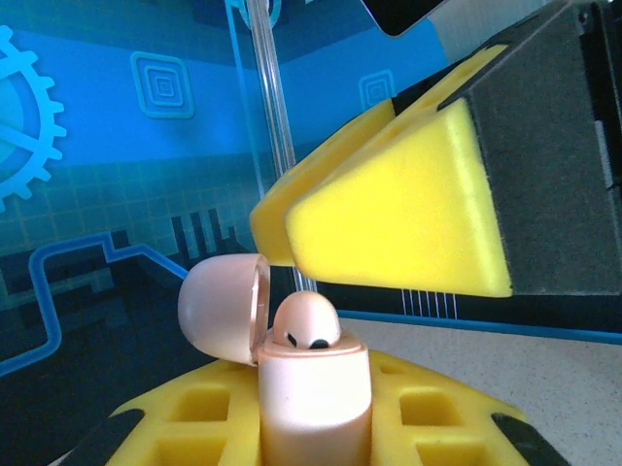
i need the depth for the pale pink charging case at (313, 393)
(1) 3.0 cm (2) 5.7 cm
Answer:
2
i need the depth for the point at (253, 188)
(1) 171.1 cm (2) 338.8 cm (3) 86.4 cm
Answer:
3
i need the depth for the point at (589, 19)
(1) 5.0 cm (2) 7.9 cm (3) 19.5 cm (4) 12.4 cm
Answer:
2
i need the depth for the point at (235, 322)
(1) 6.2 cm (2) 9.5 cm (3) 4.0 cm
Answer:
1
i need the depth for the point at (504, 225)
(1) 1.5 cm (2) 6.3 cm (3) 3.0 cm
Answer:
2
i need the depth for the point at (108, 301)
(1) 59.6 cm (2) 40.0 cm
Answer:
1
